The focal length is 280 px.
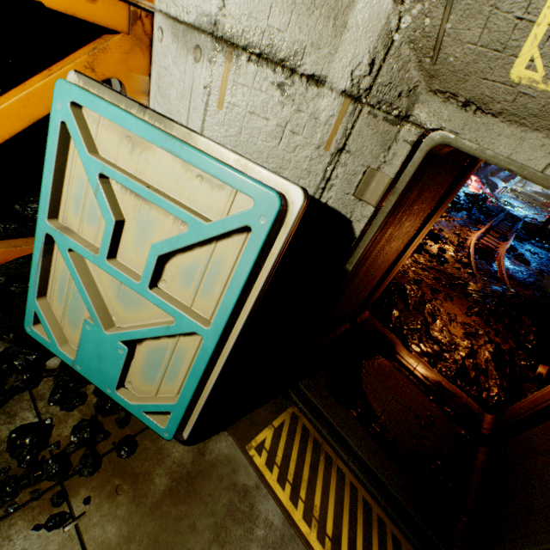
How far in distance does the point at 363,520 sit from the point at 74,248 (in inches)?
114

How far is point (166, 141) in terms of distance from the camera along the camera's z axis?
1.40 meters

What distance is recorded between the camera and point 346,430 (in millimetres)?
2551

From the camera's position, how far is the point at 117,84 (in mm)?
3115

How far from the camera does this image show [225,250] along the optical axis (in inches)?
60.1

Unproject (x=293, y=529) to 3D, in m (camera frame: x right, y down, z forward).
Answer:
(0.13, 1.84, 1.99)

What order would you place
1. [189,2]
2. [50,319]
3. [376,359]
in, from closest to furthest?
[189,2], [50,319], [376,359]

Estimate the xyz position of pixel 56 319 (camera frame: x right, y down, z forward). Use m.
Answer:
(-1.69, 0.34, 2.13)

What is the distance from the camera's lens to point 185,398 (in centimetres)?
179

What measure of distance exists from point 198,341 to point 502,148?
188cm

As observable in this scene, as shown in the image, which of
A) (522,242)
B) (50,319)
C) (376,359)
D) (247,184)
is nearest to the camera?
(247,184)

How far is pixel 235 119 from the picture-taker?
158cm

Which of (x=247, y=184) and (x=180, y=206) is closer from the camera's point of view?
(x=247, y=184)

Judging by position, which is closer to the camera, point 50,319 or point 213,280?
point 213,280

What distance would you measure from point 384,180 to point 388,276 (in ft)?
6.50

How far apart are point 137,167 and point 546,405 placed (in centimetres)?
397

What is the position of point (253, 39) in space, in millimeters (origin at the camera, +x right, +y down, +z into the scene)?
(-104, -1168, 1361)

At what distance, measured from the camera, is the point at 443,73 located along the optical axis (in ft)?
4.14

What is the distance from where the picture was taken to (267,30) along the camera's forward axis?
1.33 m

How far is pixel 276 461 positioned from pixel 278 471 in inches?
2.6

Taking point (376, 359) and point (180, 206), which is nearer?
point (180, 206)

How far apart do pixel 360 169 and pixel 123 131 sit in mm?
1382

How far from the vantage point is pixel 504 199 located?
65.5 feet
